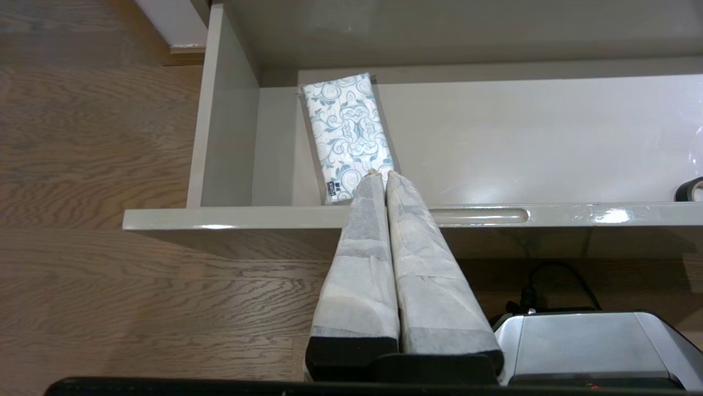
In camera coordinates, point 457,18 has a depth of 484 millimetres.
The distance between the lens and point 247,308 is 893 millimetres.
Point 509,229 lies at a distance from point 247,308 of about 745 millimetres.
Measured from the camera, point 243,102 is 524 millimetres away.
Point 509,229 appears at a camera distance of 310 millimetres.
